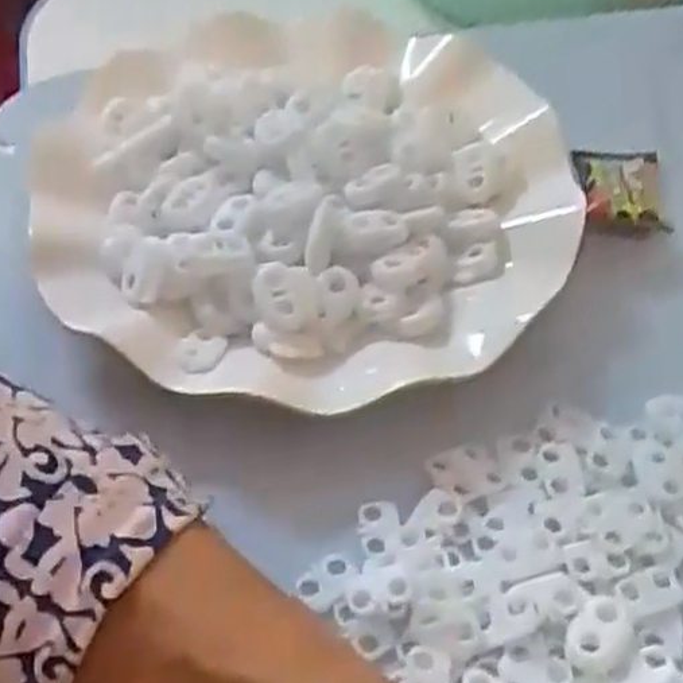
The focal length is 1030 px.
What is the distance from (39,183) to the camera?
1.210 ft

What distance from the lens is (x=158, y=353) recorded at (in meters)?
0.308

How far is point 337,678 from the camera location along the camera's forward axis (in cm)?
21.6

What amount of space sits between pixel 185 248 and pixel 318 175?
5.4cm

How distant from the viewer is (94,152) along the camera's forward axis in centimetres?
36.5

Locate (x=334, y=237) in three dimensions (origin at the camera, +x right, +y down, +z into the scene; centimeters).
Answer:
(-0.2, -3.4, 33.7)

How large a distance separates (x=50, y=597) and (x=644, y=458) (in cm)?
18.1

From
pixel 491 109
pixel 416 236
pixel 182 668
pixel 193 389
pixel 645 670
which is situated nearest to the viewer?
pixel 182 668

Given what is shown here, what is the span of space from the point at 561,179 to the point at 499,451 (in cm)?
10.9

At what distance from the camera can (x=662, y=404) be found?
1.071 feet

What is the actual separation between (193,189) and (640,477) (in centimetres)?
17.3

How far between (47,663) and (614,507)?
16.6 cm

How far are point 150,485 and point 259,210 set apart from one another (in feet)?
0.390

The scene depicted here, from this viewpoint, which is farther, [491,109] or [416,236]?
[491,109]

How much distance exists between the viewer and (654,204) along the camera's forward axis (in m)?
0.369

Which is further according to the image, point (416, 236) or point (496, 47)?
point (496, 47)

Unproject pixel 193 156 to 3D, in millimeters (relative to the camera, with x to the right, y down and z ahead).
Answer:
(-53, -67, 368)

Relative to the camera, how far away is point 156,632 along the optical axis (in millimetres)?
223

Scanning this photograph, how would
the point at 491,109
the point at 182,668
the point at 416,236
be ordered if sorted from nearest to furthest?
the point at 182,668
the point at 416,236
the point at 491,109

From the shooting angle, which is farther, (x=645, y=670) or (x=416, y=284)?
(x=416, y=284)

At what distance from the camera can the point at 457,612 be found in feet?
0.909

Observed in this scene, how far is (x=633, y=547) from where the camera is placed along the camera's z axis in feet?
0.965

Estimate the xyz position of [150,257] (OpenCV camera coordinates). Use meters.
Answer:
(-0.062, -0.027, 0.330)
